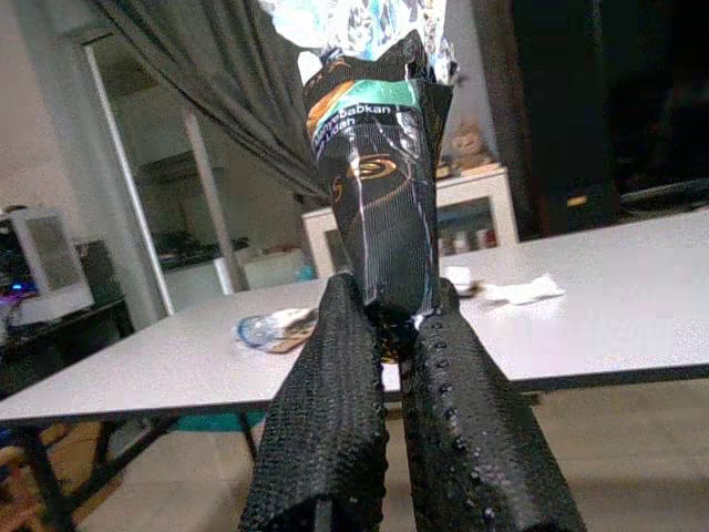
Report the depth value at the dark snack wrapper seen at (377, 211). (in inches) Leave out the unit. 3.9
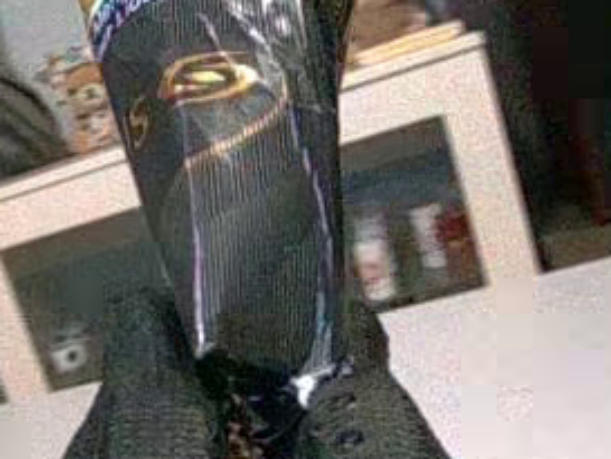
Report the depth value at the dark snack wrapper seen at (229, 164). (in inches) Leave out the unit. 3.9
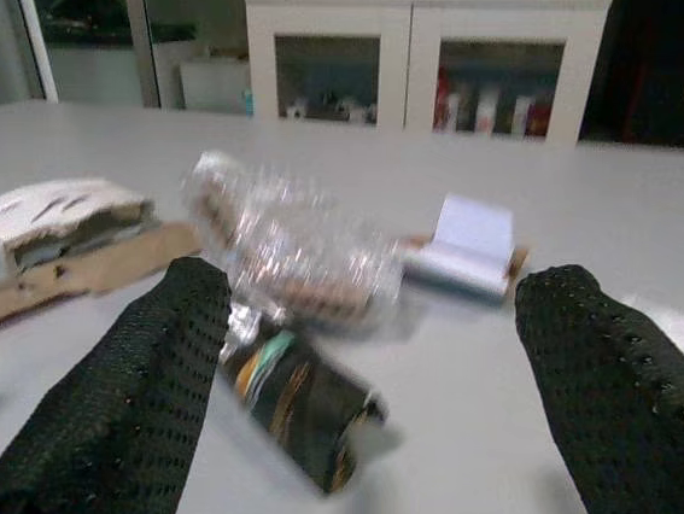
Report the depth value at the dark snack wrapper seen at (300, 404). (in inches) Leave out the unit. 7.1
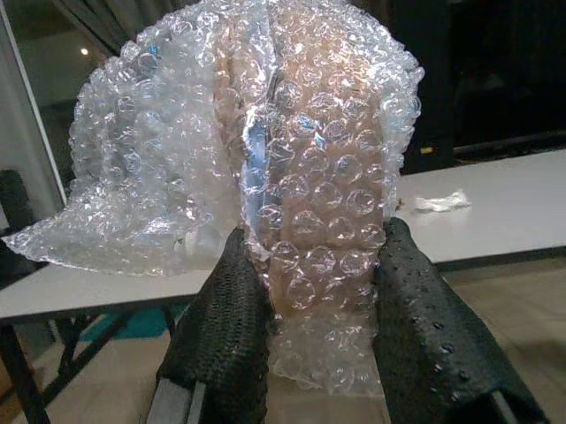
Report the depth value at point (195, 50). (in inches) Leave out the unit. 4.1
